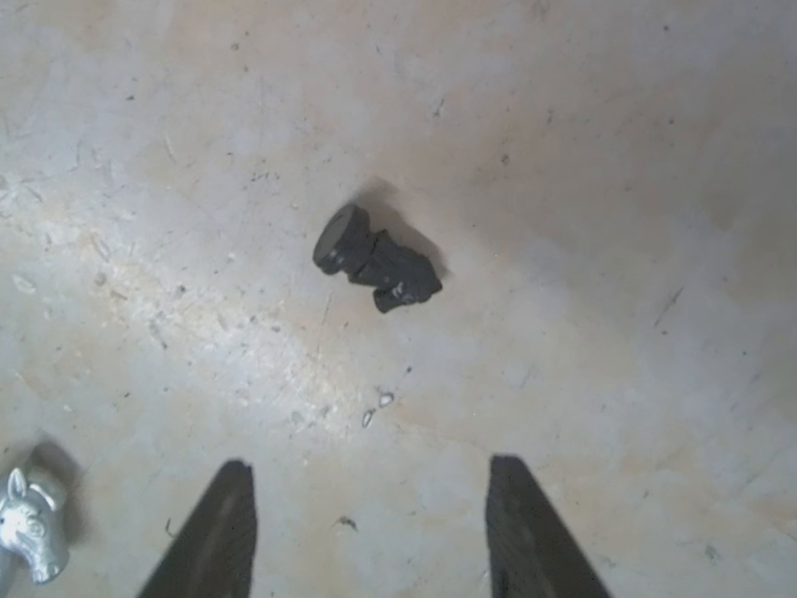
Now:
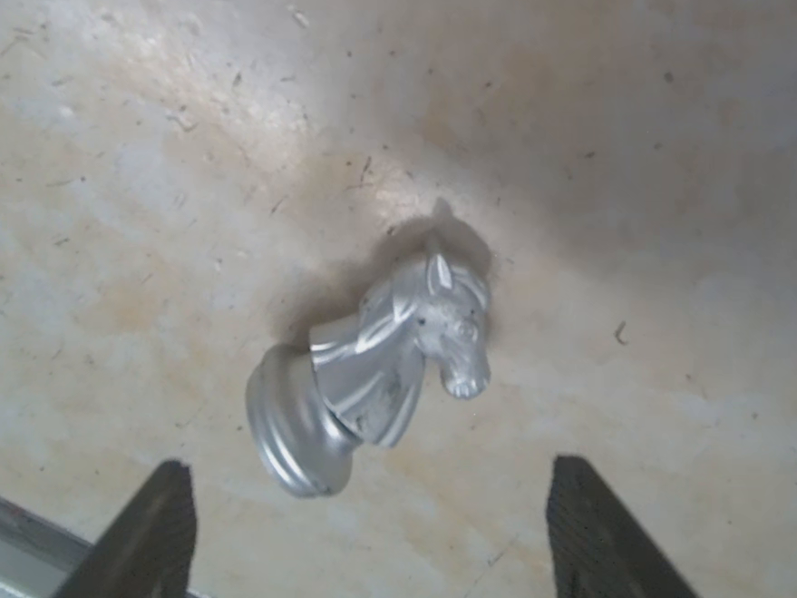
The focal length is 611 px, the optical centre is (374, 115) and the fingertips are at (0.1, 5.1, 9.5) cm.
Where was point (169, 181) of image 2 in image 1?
out of view
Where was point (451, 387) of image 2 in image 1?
[30, 574]
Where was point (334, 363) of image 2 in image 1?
out of view
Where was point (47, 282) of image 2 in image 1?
out of view
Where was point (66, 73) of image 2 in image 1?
out of view
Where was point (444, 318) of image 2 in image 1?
[18, 518]
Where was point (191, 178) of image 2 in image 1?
out of view
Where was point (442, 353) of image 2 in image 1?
[18, 546]
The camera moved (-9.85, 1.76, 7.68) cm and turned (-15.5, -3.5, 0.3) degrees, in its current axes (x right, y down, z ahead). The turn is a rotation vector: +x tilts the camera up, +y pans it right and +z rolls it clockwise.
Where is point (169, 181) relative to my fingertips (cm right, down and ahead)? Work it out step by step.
In image 1: out of view, so can't triangulate
Estimated depth ≈ 12.6 cm
Right of the camera = (x − centre x) × depth / focal length = (169 − 374) × 12.6 / 611 = -4.2 cm
Down from the camera = (y − centre y) × depth / focal length = (181 − 115) × 12.6 / 611 = 1.4 cm
From the fingertips = (right, down, depth) − fingertips = (-4.2, 1.4, 12.6) − (0.1, 5.1, 9.5) = (-4.3, -3.7, 3.1) cm
Between the fingers? no
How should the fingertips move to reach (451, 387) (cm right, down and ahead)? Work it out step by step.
In image 1: (30, 574)
Lens distortion: small
With the camera's turn undone = (30, 574) rotated by (15.5, 3.5, -0.3) degrees = (123, 347)
Disparity in x = 123 − 451 = -328 px
Pixels from centre = 123 − 374 = -251 px
Depth = (focal length × move right − pixels from centre × move ahead) / disparity = (611 × (-9.85) − (-251) × 7.68) / (-328) = (-6018.35 − (-1927.68)) / (-328) = -4090.67 / (-328) = 12.5 cm
Right of the camera ≈ 1.6 cm
Down from the camera ≈ 5.2 cm
From the fingertips = (right, down, depth) − fingertips = (1.6, 5.2, 12.5) − (0.1, 5.1, 9.5) = (1.5, 0.1, 3.0) cm
Between the fingers? no
